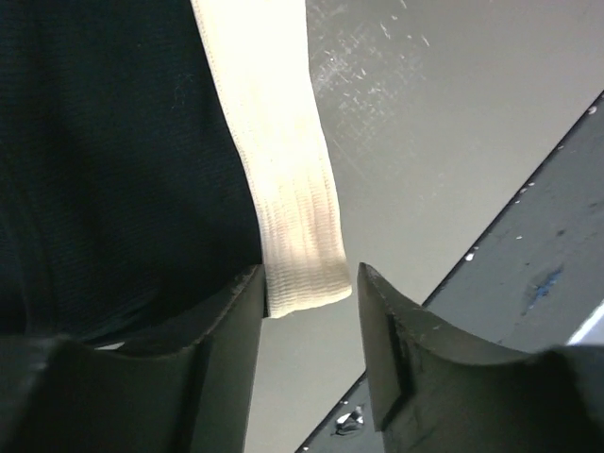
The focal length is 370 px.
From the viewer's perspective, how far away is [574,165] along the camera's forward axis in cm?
20.5

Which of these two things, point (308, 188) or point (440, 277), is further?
point (440, 277)

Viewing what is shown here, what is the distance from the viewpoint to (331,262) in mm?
162

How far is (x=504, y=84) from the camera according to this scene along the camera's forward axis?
178 mm

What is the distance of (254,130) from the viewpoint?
14.1 centimetres

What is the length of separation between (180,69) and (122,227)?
63 millimetres

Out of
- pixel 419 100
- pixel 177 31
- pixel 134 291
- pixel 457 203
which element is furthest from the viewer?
pixel 457 203

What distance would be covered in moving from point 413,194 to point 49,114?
0.154m

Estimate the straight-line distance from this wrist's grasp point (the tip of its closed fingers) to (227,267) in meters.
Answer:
0.036

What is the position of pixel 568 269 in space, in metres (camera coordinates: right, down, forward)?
(0.163, 0.026, 0.227)

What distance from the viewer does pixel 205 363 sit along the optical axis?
0.072 metres

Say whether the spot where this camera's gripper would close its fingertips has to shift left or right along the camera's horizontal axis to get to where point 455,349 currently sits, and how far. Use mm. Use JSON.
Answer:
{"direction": "right", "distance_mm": 26}

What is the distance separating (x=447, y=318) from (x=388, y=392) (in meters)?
0.137

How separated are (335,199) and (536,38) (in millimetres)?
127

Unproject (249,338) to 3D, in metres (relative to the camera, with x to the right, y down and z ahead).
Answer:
(-0.019, 0.036, 0.120)

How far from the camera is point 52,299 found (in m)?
0.136

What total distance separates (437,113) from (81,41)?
146mm

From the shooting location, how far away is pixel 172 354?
61 millimetres

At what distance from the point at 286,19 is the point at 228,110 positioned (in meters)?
0.039

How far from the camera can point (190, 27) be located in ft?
0.420

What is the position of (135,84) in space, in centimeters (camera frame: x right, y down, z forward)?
(-6.0, -5.0, 12.8)

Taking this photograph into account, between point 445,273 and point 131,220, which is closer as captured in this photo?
point 131,220

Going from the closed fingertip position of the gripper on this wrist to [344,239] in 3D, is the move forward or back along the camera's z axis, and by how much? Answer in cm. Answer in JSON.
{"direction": "forward", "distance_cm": 3.1}

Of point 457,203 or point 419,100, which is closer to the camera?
point 419,100

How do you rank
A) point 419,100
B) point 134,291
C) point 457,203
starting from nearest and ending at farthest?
1. point 134,291
2. point 419,100
3. point 457,203

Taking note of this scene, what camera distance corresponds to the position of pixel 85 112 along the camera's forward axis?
4.96 inches

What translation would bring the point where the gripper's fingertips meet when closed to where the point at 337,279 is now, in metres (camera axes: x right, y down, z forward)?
(0.013, 0.004, 0.015)
